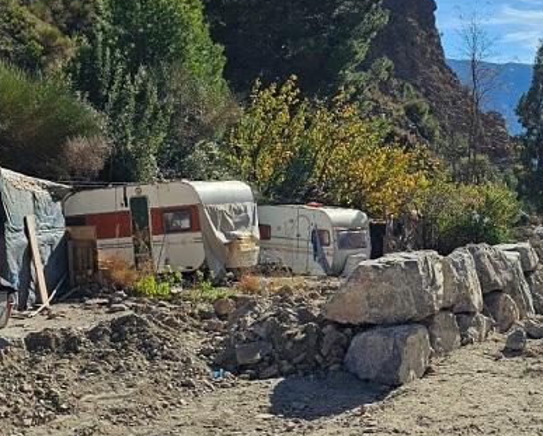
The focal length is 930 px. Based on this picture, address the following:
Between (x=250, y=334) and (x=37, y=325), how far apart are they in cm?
395

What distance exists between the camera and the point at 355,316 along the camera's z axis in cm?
1105

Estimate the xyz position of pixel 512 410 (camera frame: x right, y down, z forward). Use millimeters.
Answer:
(2452, 1958, 9300)

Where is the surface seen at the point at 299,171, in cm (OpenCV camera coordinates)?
(79, -129, 2599)

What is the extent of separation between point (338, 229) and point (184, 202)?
13.8 ft

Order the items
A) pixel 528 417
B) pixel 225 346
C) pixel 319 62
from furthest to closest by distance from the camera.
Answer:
pixel 319 62 > pixel 225 346 > pixel 528 417

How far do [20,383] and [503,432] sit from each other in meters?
5.09

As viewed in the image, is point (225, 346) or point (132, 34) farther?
point (132, 34)

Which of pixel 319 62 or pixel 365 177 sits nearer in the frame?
pixel 365 177

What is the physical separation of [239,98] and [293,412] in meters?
23.0

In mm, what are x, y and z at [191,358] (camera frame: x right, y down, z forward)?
(-978, 1730, 11630)

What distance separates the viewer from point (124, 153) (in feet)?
72.6

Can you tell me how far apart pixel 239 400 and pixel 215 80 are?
67.3 feet

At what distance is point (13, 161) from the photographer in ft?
65.7

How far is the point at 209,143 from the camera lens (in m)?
25.8

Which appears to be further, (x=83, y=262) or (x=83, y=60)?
(x=83, y=60)

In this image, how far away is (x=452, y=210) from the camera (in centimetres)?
2823

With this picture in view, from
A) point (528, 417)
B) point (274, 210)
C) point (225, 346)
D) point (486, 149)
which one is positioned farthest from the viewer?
point (486, 149)

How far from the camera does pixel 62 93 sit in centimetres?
2115

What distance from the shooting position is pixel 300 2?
3814 centimetres

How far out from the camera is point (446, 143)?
54.5m

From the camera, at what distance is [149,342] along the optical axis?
11.8 metres

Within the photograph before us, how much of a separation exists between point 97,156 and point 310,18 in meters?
19.2
